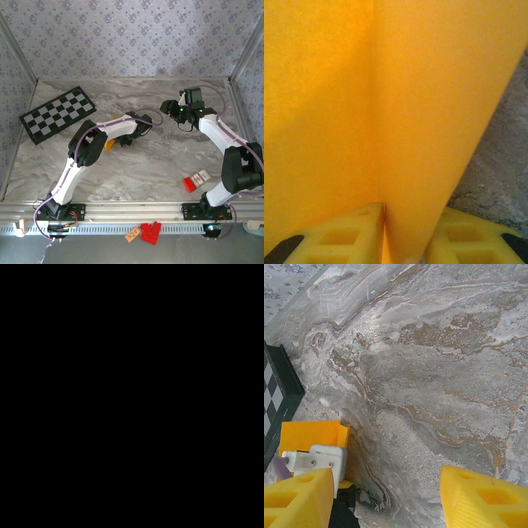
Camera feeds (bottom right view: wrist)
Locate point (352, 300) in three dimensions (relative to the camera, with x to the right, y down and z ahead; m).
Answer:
(-0.071, -0.159, 0.350)

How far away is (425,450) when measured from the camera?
0.25 m

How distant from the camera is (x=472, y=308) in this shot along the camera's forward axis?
0.23 m

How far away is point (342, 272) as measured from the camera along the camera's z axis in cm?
37.2

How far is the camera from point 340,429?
320mm

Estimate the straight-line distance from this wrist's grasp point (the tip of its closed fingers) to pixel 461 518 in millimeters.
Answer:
34

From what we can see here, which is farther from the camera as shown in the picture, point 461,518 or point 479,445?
point 479,445

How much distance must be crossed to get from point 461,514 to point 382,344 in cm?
26.1

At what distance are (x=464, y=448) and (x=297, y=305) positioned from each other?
46.9 cm

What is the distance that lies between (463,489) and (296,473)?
20.9 cm

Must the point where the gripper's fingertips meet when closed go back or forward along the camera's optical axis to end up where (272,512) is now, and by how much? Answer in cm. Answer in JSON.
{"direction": "back", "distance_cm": 3.6}

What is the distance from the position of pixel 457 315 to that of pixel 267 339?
0.56 meters

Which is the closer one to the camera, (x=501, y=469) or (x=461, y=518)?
(x=461, y=518)

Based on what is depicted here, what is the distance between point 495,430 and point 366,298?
261 millimetres

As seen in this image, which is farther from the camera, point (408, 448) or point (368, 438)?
point (368, 438)

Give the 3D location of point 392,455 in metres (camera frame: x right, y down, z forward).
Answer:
(-0.005, 0.079, 0.283)

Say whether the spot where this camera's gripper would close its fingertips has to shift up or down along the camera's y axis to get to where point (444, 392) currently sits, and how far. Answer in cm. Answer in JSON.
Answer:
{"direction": "up", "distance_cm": 4.0}

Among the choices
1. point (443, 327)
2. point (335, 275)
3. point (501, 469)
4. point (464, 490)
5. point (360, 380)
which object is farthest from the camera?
point (335, 275)

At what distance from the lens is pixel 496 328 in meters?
0.21

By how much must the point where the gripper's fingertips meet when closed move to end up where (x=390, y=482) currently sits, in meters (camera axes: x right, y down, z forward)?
(-0.003, 0.079, 0.189)

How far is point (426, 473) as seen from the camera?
25.0 cm

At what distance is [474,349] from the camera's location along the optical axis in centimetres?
22.3

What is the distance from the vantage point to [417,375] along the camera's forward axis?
265 millimetres

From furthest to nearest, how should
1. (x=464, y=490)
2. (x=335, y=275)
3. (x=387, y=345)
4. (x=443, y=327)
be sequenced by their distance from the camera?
(x=335, y=275) → (x=387, y=345) → (x=443, y=327) → (x=464, y=490)

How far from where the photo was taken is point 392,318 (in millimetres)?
294

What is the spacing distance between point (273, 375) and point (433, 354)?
0.36 m

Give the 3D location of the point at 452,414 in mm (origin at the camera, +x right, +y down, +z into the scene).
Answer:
(60, 20, 234)
